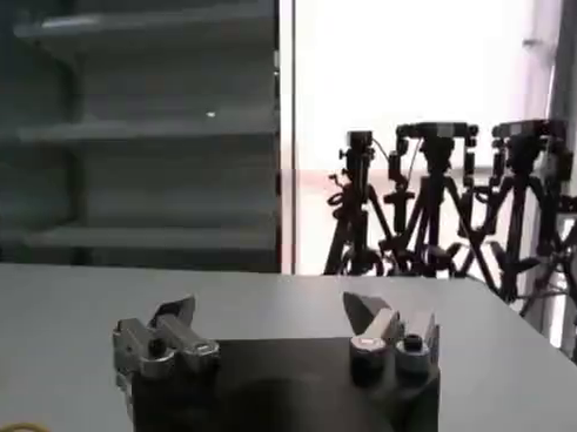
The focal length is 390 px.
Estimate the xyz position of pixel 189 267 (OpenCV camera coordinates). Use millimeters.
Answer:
(-412, 212, 1590)

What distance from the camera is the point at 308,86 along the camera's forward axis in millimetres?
1625

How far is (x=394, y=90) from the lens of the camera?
65.25 inches

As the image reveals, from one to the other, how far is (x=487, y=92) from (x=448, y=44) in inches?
10.06

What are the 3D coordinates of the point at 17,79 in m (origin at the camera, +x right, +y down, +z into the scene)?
(-0.944, -0.476, 1.290)

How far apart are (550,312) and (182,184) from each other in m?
1.66

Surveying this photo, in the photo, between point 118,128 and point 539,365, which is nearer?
point 539,365

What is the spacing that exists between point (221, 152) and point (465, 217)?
932 mm

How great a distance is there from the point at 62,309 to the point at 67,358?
0.517 ft

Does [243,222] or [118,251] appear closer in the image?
[243,222]

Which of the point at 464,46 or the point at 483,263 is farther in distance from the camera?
the point at 464,46

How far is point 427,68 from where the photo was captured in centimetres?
164.9

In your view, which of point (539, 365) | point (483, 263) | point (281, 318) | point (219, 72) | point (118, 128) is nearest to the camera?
point (539, 365)

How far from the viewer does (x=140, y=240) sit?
4.169 feet

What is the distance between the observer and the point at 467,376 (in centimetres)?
38.9

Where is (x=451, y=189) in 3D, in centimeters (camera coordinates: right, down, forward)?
(53.9, -8.7, 132.7)

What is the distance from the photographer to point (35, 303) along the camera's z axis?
1.831ft

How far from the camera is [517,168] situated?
131.6cm

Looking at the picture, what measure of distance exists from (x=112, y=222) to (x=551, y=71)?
186.9 cm

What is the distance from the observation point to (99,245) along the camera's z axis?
127.5 centimetres

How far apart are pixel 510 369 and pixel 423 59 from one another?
1.51 meters

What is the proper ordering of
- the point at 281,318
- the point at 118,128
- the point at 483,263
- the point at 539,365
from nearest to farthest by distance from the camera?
the point at 539,365 → the point at 281,318 → the point at 118,128 → the point at 483,263

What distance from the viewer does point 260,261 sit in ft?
5.15
